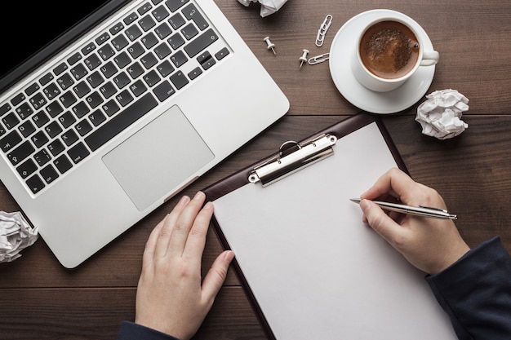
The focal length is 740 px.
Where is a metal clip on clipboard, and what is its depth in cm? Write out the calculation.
Pixel: (293, 159)
Endpoints: (248, 180), (336, 138)
Span in the image = sqrt((336 - 248)^2 + (180 - 138)^2) = 98 px
Actual span: about 11.3 cm
Depth = focal length * actual span / span in the image = 740 * 11.3 / 98 = 85.3 cm
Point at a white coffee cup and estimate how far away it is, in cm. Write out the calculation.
Pixel: (388, 55)
Endpoints: (353, 74), (420, 35)
Span in the image = sqrt((420 - 353)^2 + (74 - 35)^2) = 78 px
Actual span: about 8.7 cm
Depth = focal length * actual span / span in the image = 740 * 8.7 / 78 = 82.5 cm
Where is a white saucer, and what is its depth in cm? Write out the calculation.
Pixel: (362, 92)
Endpoints: (335, 36), (414, 103)
Span in the image = sqrt((414 - 335)^2 + (103 - 36)^2) = 104 px
Actual span: about 12.1 cm
Depth = focal length * actual span / span in the image = 740 * 12.1 / 104 = 86.1 cm
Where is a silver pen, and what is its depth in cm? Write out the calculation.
Pixel: (413, 209)
Endpoints: (350, 200), (456, 217)
Span in the image = sqrt((456 - 350)^2 + (217 - 200)^2) = 107 px
Actual span: about 11.7 cm
Depth = focal length * actual span / span in the image = 740 * 11.7 / 107 = 80.9 cm
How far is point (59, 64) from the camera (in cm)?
84.9
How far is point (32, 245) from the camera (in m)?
0.861
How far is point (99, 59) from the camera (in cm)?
84.6
